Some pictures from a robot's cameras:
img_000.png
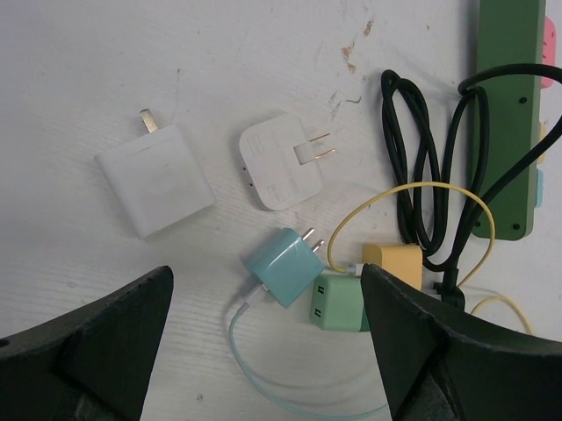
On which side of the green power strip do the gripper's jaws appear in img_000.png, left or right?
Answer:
left
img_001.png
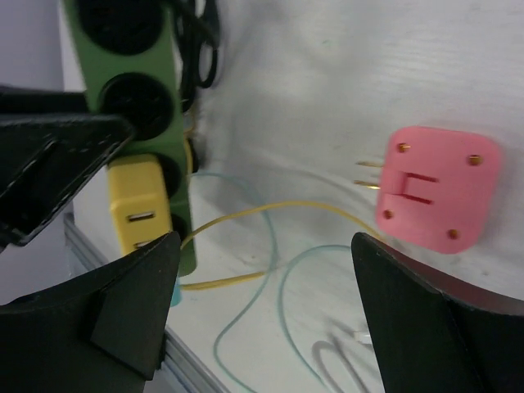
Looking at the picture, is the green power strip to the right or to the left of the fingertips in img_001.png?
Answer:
left
